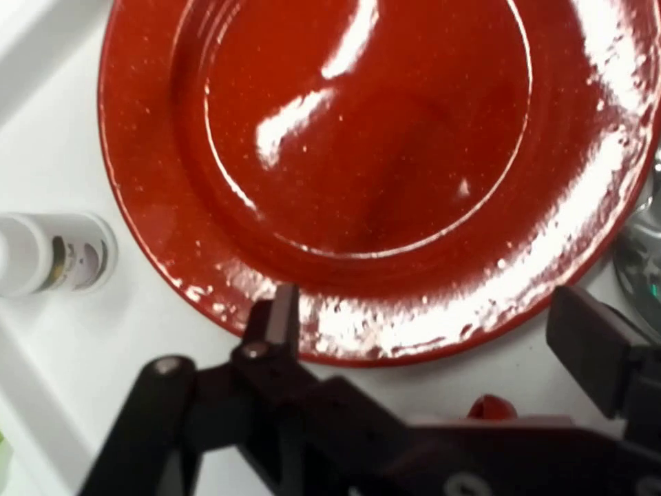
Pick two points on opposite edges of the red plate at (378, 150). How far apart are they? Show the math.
Actual size ~ 23.9 cm
Edge pixels: (111, 182), (641, 182)
Apparent size = 641 - 111 = 530 px
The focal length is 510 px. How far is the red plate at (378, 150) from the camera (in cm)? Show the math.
Depth = focal length * actual size / apparent size = 510 * 23.9 / 530 = 23.0 cm
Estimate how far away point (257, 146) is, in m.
0.257
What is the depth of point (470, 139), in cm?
23.7
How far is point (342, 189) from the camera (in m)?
0.248
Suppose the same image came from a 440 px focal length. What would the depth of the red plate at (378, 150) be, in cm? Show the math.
Depth = focal length * actual size / apparent size = 440 * 23.9 / 530 = 19.8 cm
